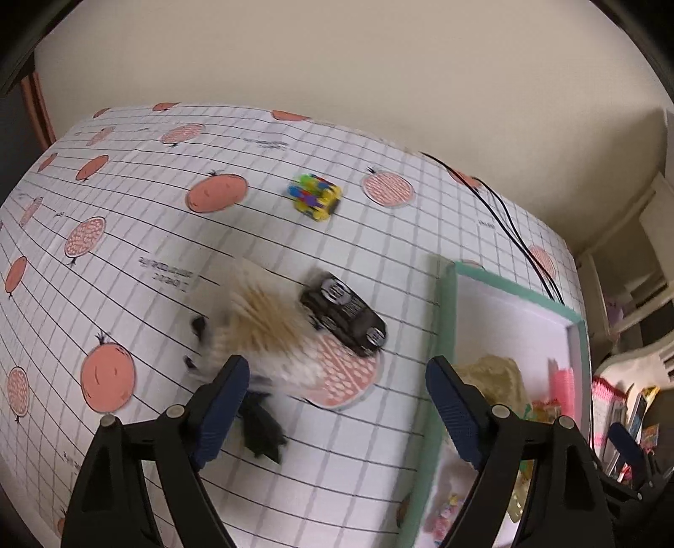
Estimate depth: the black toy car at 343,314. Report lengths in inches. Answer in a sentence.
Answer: The black toy car at 343,314 lies at roughly 7.0 in from the camera.
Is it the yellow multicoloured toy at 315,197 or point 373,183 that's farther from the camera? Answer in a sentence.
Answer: Seen from the camera, of the yellow multicoloured toy at 315,197 and point 373,183 the further one is point 373,183.
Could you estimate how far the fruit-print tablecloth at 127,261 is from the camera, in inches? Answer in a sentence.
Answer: Relative to the camera, the fruit-print tablecloth at 127,261 sits at a depth of 7.6 in.
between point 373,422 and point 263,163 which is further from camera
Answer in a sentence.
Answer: Ranking point 373,422 and point 263,163 by depth, the farther comes out as point 263,163.
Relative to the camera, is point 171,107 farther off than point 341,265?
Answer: Yes
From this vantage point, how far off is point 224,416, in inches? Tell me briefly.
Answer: The photo places point 224,416 at a depth of 3.1 in.
